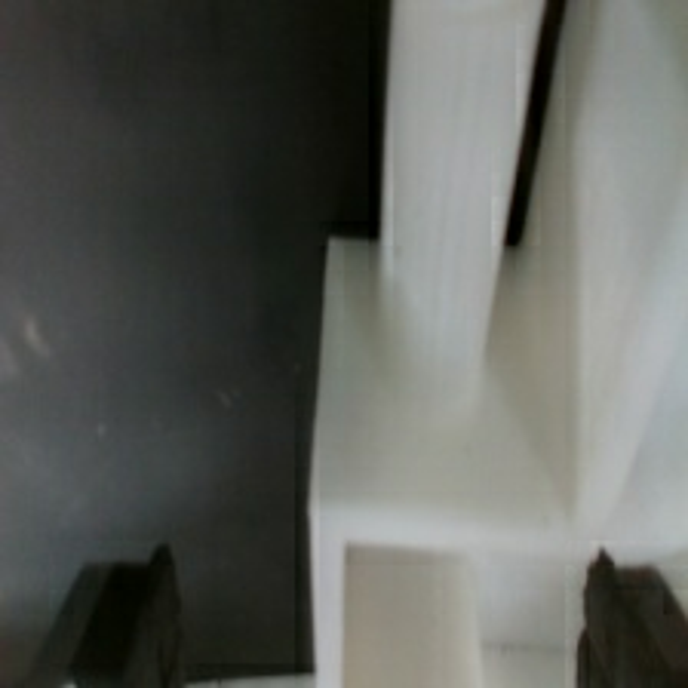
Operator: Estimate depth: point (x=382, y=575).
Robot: 101 millimetres
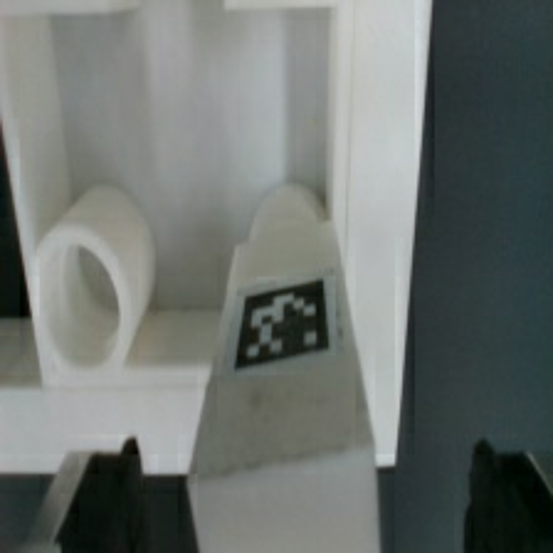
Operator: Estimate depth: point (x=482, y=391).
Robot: 168 millimetres
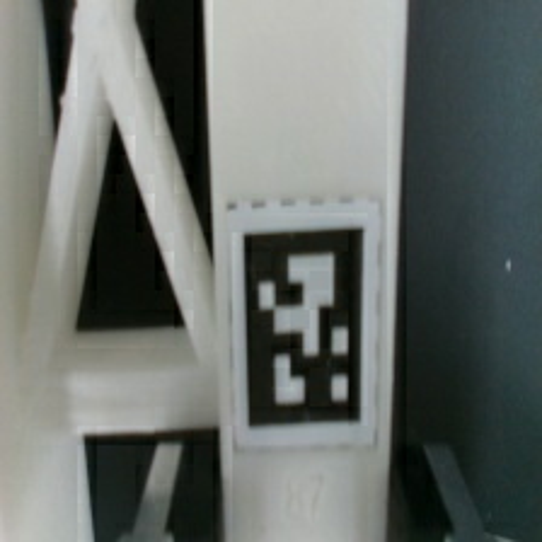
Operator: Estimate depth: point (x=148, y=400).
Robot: 75 millimetres
